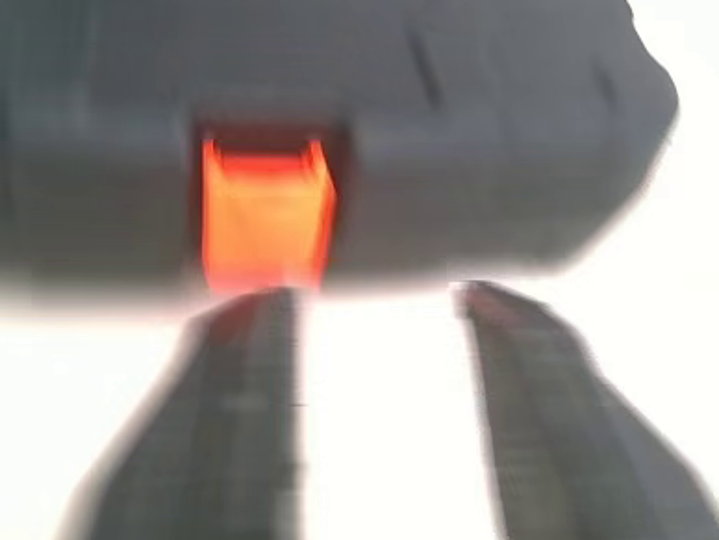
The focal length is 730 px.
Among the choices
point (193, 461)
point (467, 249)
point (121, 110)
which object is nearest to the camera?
point (193, 461)

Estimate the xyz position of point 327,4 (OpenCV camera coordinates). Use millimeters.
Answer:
(-9, -74, 198)

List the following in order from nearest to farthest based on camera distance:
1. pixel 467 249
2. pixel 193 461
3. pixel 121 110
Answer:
pixel 193 461 → pixel 121 110 → pixel 467 249

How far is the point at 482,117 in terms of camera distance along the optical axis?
18.5 cm

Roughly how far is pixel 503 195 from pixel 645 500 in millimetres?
139

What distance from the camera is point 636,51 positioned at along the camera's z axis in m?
0.213

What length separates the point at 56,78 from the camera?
0.541 ft

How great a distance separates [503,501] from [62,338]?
0.481ft

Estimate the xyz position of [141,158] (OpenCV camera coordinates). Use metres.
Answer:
(-0.050, -0.026, 0.163)

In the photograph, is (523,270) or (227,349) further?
(523,270)

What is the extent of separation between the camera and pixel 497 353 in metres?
0.081

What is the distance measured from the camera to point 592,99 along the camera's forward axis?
0.649 ft

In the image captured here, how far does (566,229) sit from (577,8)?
68 mm

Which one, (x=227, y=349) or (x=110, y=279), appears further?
(x=110, y=279)

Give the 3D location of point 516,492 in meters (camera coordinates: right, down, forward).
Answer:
(0.015, 0.021, 0.072)

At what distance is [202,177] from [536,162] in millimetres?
85

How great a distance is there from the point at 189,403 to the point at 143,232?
0.395 feet

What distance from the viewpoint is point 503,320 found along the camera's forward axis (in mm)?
82

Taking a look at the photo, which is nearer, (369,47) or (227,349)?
(227,349)

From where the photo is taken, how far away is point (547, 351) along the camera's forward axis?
0.077 meters

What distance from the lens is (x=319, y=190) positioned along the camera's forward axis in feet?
0.580

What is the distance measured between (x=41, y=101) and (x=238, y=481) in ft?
0.425

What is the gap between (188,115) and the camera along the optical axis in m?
0.165
